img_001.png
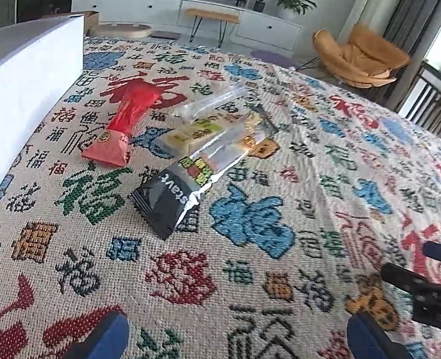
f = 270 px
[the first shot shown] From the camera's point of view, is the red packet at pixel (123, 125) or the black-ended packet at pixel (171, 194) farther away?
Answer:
the red packet
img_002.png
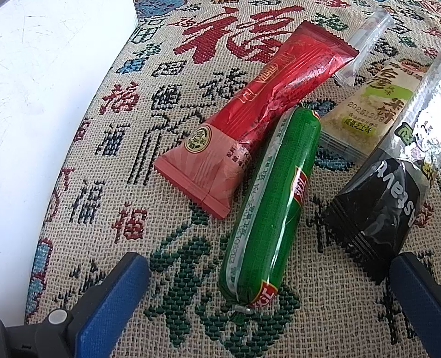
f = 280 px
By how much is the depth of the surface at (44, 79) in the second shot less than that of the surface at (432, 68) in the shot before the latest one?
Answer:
159.4 cm
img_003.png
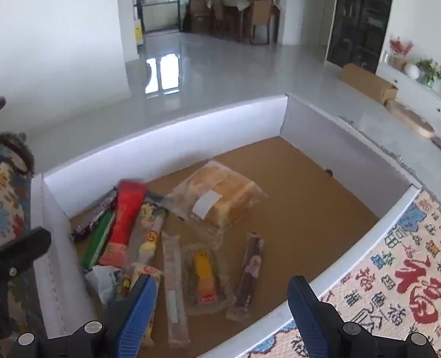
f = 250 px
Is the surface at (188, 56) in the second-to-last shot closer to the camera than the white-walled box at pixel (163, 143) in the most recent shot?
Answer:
yes
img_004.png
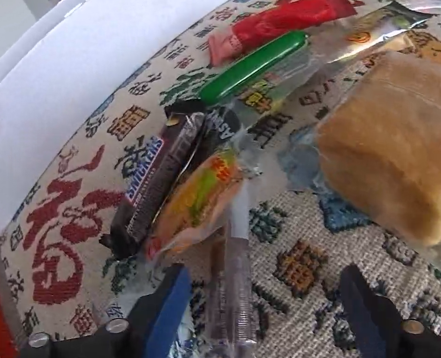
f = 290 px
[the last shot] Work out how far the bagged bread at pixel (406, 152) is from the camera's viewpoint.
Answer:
about 9.0 cm
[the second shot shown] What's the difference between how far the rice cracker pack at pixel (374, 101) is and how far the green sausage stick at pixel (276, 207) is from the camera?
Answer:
about 3.3 cm
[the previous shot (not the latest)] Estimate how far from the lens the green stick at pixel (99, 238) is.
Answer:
about 31.3 cm
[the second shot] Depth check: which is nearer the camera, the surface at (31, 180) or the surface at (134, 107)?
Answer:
the surface at (31, 180)
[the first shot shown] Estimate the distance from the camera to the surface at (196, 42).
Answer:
about 233.1 cm
